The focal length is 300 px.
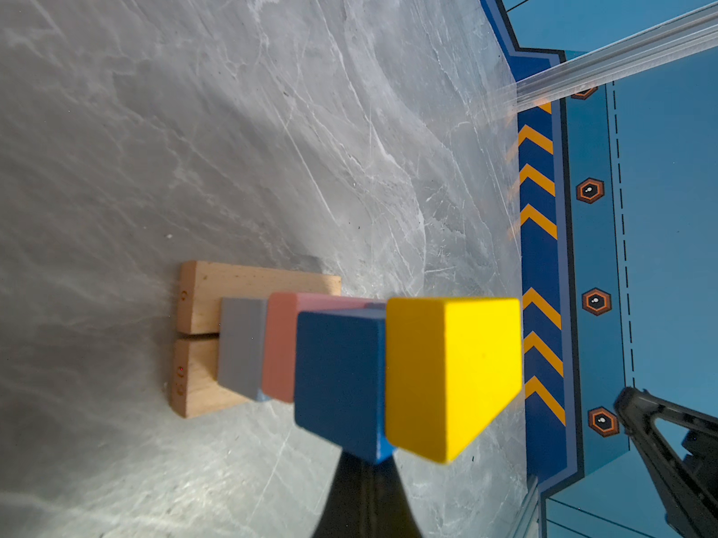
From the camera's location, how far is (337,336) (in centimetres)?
7.4

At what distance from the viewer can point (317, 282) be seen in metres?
0.153

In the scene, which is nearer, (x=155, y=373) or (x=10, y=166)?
(x=10, y=166)

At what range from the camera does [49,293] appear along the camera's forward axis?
0.304ft

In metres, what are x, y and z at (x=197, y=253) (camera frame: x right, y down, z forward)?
(-0.066, -0.006, 0.125)

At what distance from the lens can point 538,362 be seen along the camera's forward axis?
59.5 centimetres

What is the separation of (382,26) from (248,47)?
0.137 meters

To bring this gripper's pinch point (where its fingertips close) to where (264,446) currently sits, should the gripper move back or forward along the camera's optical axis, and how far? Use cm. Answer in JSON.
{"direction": "forward", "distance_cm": 5.0}

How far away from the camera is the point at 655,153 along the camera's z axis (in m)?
0.507

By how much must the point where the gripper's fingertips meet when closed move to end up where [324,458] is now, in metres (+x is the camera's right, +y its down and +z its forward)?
(-0.021, 0.051, 0.078)

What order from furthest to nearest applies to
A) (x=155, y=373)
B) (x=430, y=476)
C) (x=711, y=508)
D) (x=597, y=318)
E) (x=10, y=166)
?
(x=597, y=318) > (x=430, y=476) > (x=711, y=508) > (x=155, y=373) > (x=10, y=166)

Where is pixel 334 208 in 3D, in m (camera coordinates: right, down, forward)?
(-0.015, -0.035, 0.185)

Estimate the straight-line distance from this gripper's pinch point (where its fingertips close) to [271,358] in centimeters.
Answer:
3.7

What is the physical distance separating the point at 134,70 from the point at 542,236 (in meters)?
0.674

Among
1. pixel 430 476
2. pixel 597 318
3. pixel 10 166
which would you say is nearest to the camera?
pixel 10 166

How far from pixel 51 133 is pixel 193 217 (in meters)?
0.045

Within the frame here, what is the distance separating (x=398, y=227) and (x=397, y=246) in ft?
0.045

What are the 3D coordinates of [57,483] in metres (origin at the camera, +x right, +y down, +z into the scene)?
(-0.090, 0.060, 0.093)

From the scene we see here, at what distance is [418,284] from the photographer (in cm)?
26.0

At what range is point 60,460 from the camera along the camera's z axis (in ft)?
0.307

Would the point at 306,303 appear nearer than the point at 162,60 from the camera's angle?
Yes

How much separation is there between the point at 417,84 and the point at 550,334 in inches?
20.89

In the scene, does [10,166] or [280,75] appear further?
[280,75]

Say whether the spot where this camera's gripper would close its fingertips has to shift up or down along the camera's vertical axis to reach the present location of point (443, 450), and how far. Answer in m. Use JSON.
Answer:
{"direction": "up", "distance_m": 0.017}

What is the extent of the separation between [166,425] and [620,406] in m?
0.232

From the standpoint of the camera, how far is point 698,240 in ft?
1.537

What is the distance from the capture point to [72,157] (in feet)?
0.319
